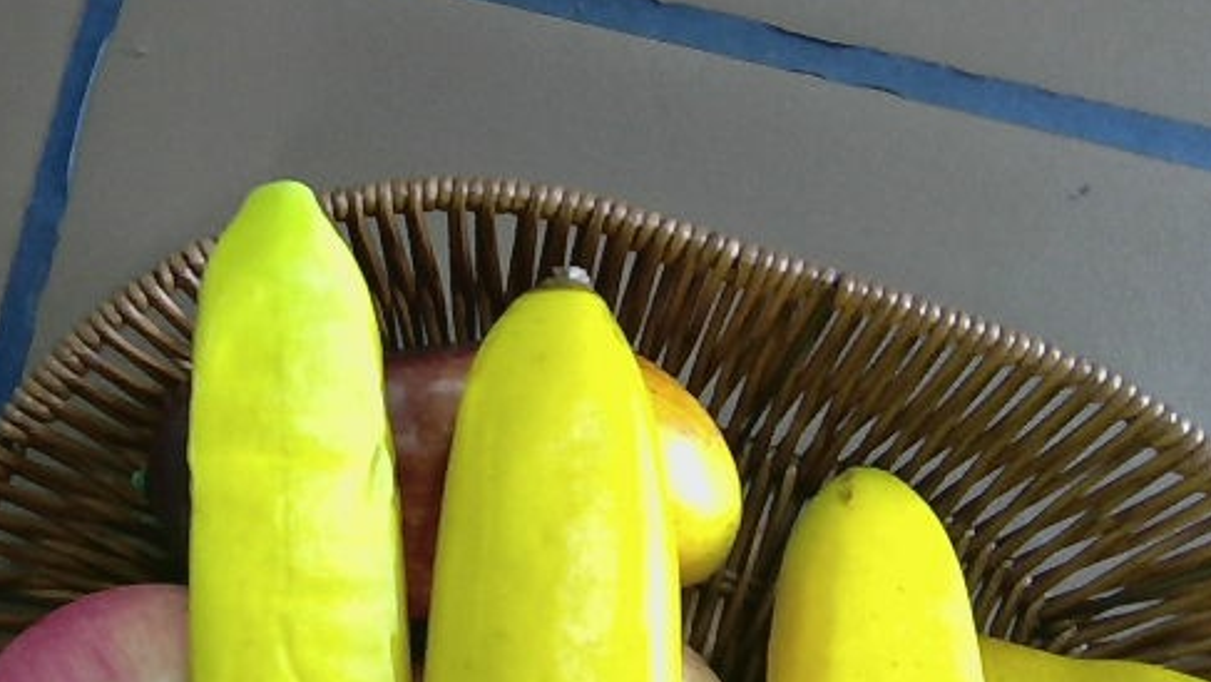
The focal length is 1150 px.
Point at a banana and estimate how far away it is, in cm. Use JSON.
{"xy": [294, 551], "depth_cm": 18.1}
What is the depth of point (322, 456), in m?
0.186
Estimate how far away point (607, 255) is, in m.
0.240
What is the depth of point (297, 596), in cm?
17.9
